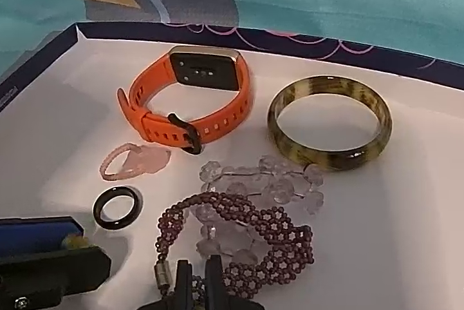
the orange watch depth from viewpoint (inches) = 9
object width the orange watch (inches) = 3
